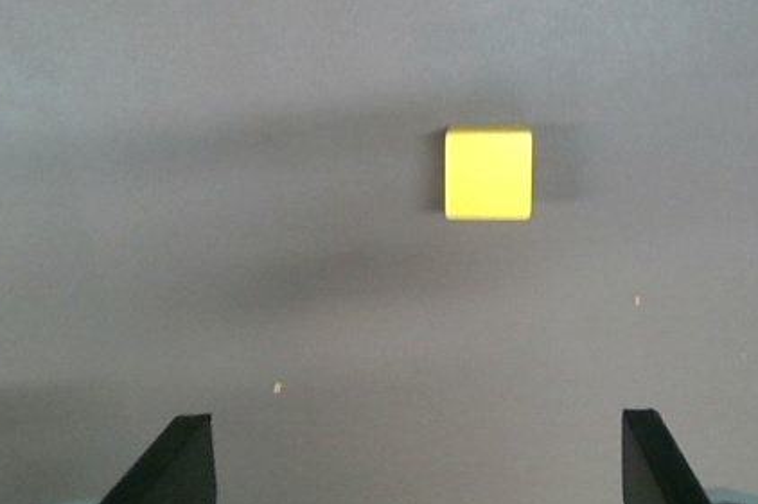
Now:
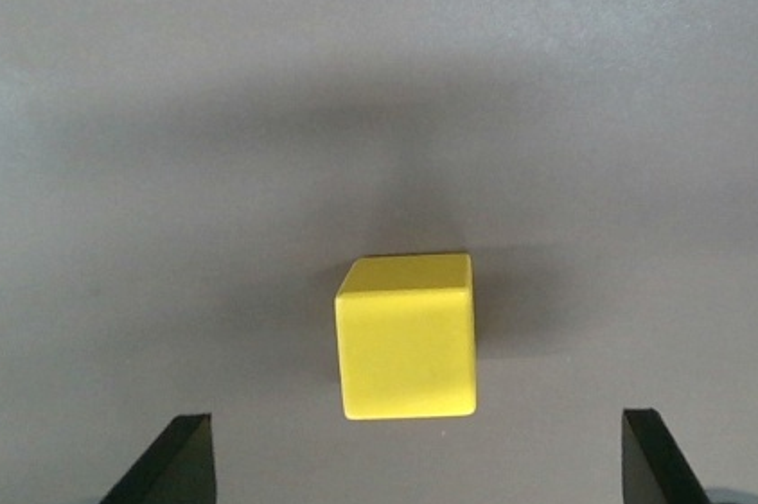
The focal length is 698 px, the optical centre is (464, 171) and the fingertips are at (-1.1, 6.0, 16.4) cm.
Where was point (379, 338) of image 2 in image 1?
[472, 158]
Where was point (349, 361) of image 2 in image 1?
[450, 175]
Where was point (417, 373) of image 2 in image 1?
[494, 186]
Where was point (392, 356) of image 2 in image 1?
[479, 173]
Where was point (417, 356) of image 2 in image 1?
[495, 174]
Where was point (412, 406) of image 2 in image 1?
[489, 208]
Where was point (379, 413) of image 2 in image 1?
[467, 213]
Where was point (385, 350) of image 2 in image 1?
[473, 171]
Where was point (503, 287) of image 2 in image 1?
[552, 149]
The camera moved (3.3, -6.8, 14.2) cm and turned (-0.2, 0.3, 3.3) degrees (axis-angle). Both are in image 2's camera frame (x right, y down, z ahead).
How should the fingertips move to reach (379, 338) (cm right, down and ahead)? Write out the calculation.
Match in image 1: (472, 158)
Lens distortion: small
Without the rotation = (472, 158) rotated by (0.2, -0.3, -3.3) degrees = (468, 155)
Parallax in y = 155 - 338 = -183 px
Pixels from centre = 155 - 171 = -16 px
Depth = (focal length * move down - pixels from centre * move ahead) / parallax = (698 * (-6.8) - (-16) * 14.2) / (-183) = (-4746.4 - (-227.2)) / (-183) = -4519.2 / (-183) = 24.7 cm
Right of the camera = (x - centre x) * depth / focal length = (379 - 464) * 24.7 / 698 = -3.0 cm
Down from the camera = (y - centre y) * depth / focal length = (338 - 171) * 24.7 / 698 = 5.9 cm
From the fingertips = (right, down, depth) - fingertips = (-3.0, 5.9, 24.7) - (-1.1, 6.0, 16.4) = (-1.9, -0.1, 8.3) cm
Between the fingers? no
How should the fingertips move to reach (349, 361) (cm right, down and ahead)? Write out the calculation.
Match in image 1: (450, 175)
Lens distortion: small
Without the rotation = (450, 175) rotated by (0.2, -0.3, -3.3) degrees = (447, 173)
Parallax in y = 173 - 361 = -188 px
Pixels from centre = 173 - 171 = 2 px
Depth = (focal length * move down - pixels from centre * move ahead) / parallax = (698 * (-6.8) - 2 * 14.2) / (-188) = (-4746.4 - 28.4) / (-188) = -4774.8 / (-188) = 25.4 cm
Right of the camera = (x - centre x) * depth / focal length = (349 - 464) * 25.4 / 698 = -4.2 cm
Down from the camera = (y - centre y) * depth / focal length = (361 - 171) * 25.4 / 698 = 6.9 cm
From the fingertips = (right, down, depth) - fingertips = (-4.2, 6.9, 25.4) - (-1.1, 6.0, 16.4) = (-3.1, 0.9, 9.0) cm
Between the fingers? no
